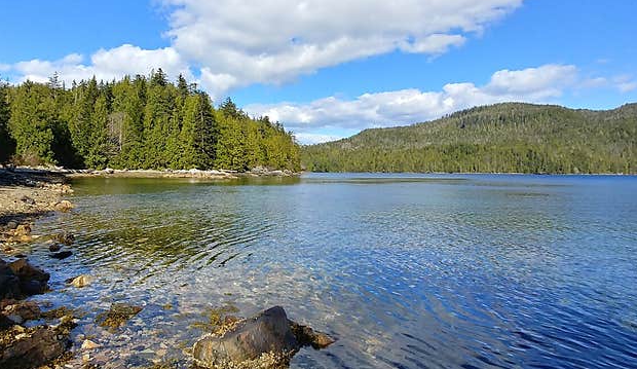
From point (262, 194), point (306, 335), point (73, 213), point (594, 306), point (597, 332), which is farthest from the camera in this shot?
point (262, 194)

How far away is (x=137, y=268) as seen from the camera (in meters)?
17.2

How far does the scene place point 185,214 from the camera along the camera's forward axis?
3566cm

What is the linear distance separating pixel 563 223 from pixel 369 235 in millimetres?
21019

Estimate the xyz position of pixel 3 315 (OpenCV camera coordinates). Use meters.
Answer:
(-8.50, 3.51, 10.57)

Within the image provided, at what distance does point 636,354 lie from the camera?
11.9 meters

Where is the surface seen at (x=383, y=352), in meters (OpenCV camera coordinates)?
(1.58, 4.19, 10.81)

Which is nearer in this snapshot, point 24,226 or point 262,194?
point 24,226

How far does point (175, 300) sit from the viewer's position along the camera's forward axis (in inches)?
537

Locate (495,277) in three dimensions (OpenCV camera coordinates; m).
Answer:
(7.70, 4.13, 19.91)

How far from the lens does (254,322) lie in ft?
33.2

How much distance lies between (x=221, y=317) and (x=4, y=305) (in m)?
6.27

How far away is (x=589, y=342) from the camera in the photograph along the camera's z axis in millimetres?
12449

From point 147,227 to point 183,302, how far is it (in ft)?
52.2

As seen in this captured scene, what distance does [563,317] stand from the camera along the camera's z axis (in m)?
14.8

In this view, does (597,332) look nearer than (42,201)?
Yes

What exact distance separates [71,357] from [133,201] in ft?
122

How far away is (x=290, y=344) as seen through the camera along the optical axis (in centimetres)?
1016

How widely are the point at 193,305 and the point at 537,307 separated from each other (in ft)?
38.4

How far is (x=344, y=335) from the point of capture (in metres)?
11.8

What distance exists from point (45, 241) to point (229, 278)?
37.9 ft

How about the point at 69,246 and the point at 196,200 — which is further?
the point at 196,200

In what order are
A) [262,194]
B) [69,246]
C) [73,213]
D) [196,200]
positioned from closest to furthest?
1. [69,246]
2. [73,213]
3. [196,200]
4. [262,194]
